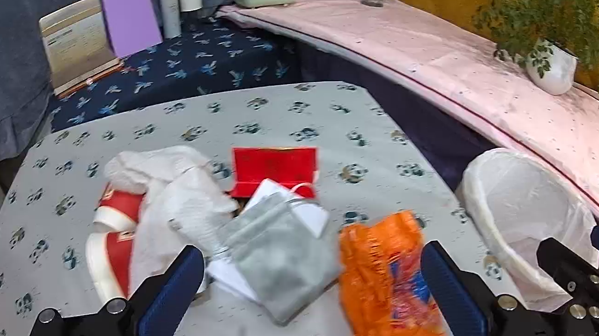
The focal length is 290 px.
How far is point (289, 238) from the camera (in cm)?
24.0
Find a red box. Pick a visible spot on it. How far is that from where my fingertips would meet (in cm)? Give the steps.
Where the fingertips would meet: at (309, 238), depth ≈ 13.1 cm
Red box: at (289, 167), depth ≈ 31.0 cm
Ahead = object depth - fingertip depth = 31.0 - 13.1 = 17.9 cm
Right of the fingertips ≈ -2.2 cm
Down from the fingertips ≈ -3.1 cm
Distance = √(ahead² + right² + down²) = √(17.9² + (-2.2)² + (-3.1)²) = 18.3 cm
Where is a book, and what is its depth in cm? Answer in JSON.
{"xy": [130, 13], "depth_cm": 67.4}
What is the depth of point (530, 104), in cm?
49.0
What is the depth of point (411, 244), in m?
0.25
